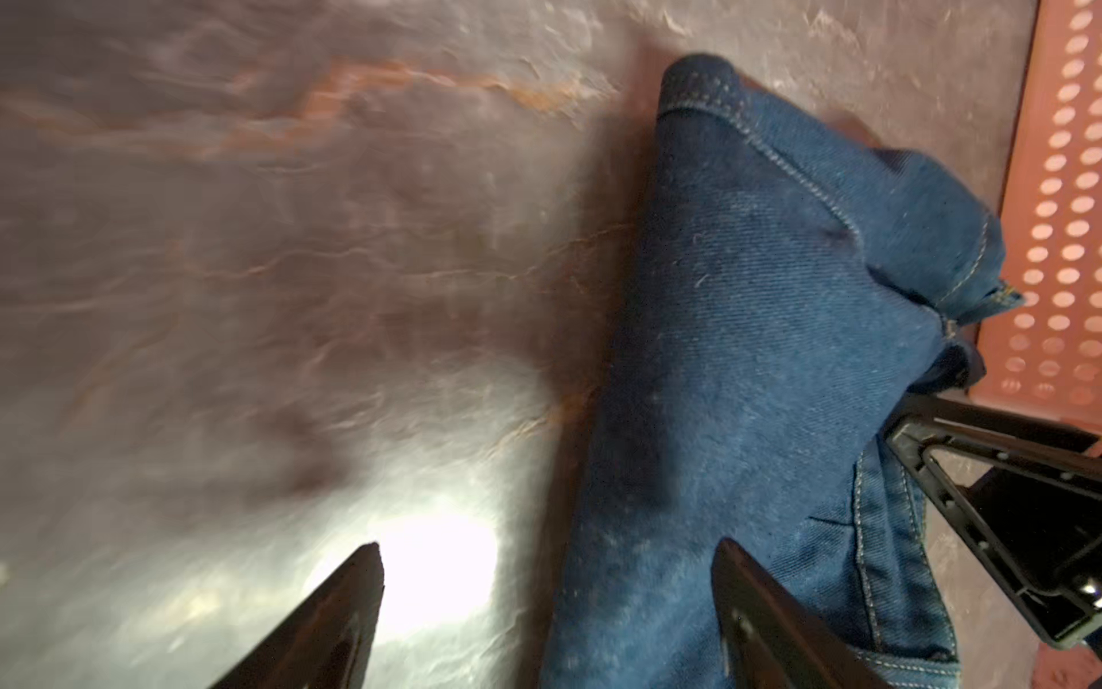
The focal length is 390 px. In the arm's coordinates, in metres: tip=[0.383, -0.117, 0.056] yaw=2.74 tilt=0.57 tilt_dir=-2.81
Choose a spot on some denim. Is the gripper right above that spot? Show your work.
Denim: at (821, 256)
Where the gripper would land: (488, 489)
Gap right in the image ≈ 0.094 m
Gap up in the image ≈ 0.073 m
Image right, in the arm's axes = (cos(yaw), sin(yaw)) = (cos(2.74), sin(2.74)) = (-0.920, 0.391)
Image up, in the arm's axes = (-sin(yaw), cos(yaw)) = (-0.391, -0.920)
Move = gap right × image right + gap up × image up = 0.094 × (-0.920, 0.391) + 0.073 × (-0.391, -0.920) = (-0.115, -0.030) m
Target = tip + move = (0.383, -0.117) + (-0.115, -0.030) = (0.268, -0.147) m
Distance to move = √((-0.115)² + (-0.030)²) = 0.119 m
Lined up (within 0.02 m)? 0.119 ≥ 0.02, so no
